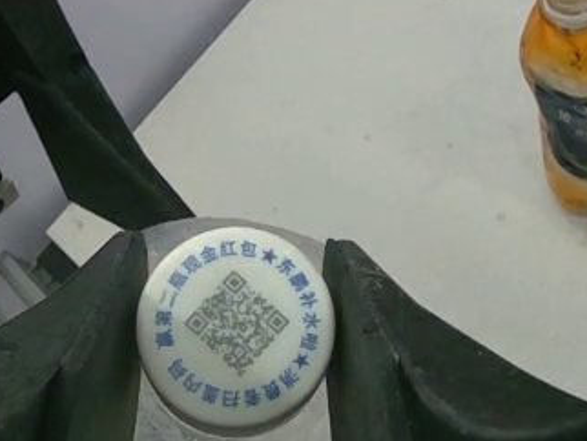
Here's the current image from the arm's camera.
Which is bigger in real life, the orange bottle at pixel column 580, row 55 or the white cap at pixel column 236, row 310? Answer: orange bottle
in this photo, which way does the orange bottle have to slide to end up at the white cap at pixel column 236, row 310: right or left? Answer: left
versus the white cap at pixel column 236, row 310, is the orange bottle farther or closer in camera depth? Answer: farther
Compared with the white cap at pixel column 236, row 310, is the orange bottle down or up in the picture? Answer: up
